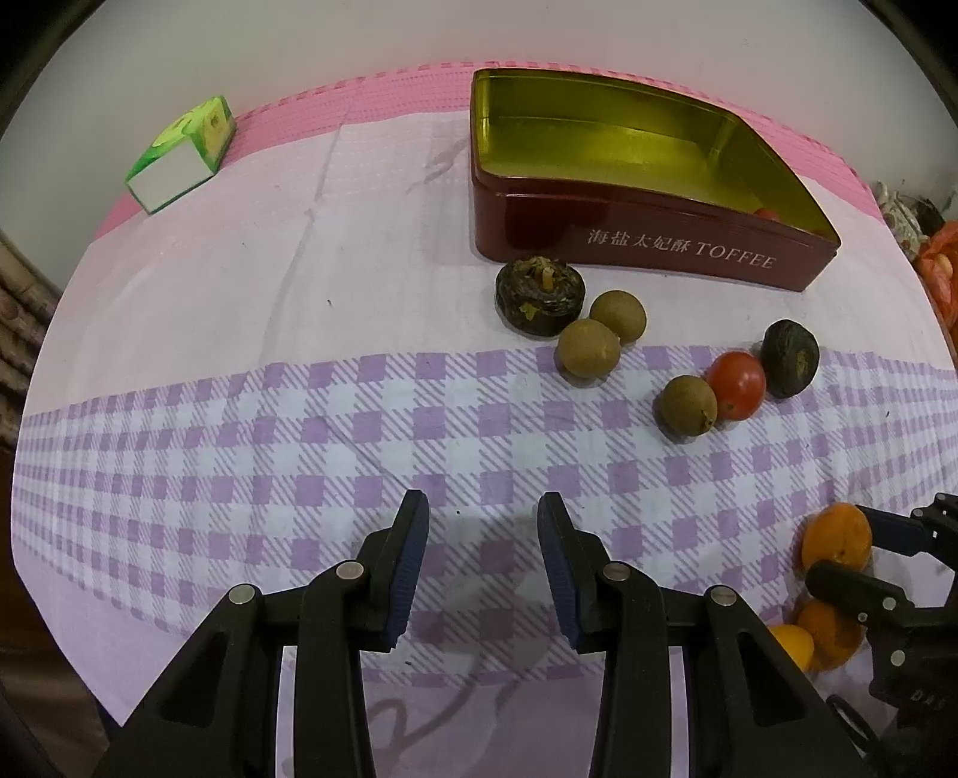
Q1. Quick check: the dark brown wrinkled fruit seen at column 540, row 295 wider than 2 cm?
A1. Yes

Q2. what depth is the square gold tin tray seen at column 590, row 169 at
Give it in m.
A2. Looks like 0.205 m.

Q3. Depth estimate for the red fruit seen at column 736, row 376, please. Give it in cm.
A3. It's 12.4 cm away.

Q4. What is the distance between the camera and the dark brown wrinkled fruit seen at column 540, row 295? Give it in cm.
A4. 14.5 cm, roughly.

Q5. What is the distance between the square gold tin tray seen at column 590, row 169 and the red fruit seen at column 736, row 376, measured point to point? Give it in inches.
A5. Roughly 6.8 in in a straight line.

